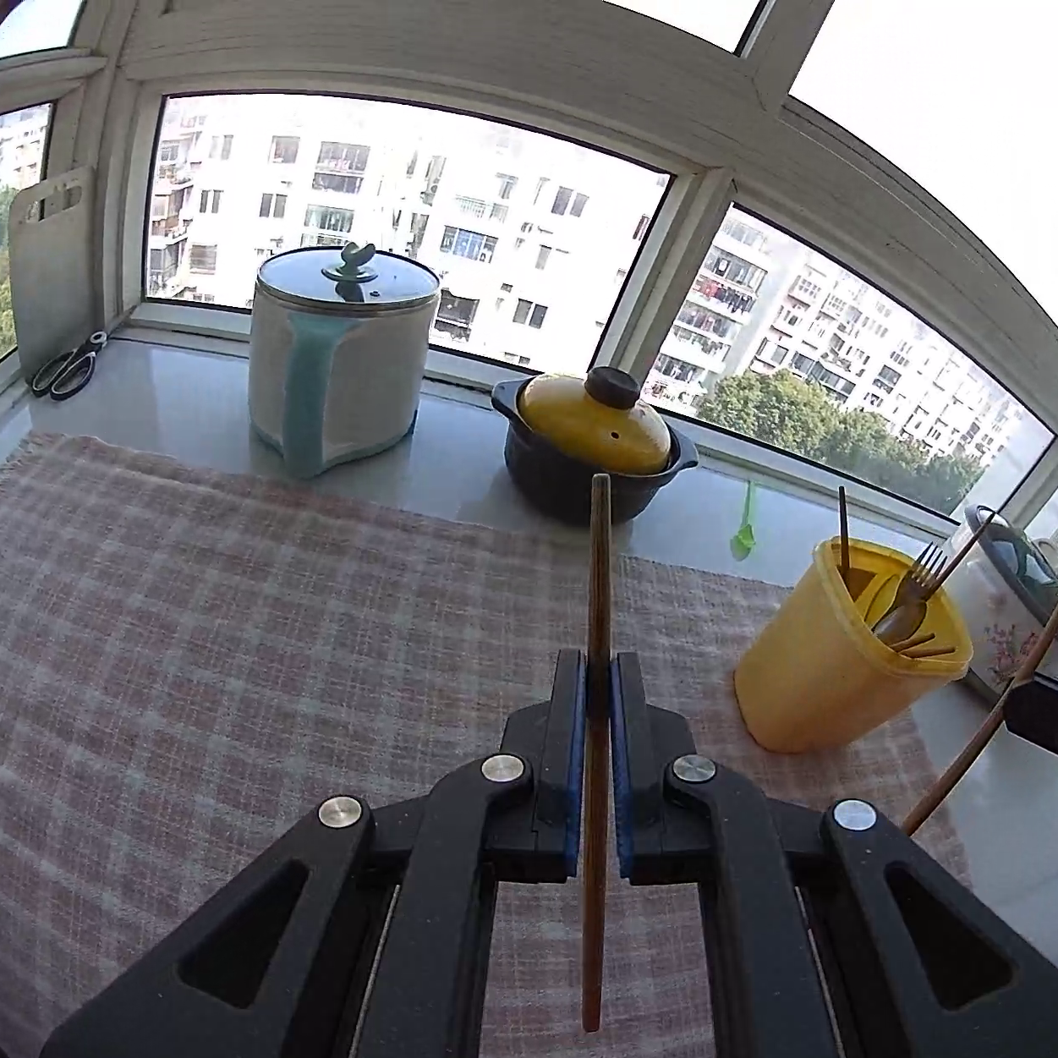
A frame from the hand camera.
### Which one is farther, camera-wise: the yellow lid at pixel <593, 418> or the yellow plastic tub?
yellow lid

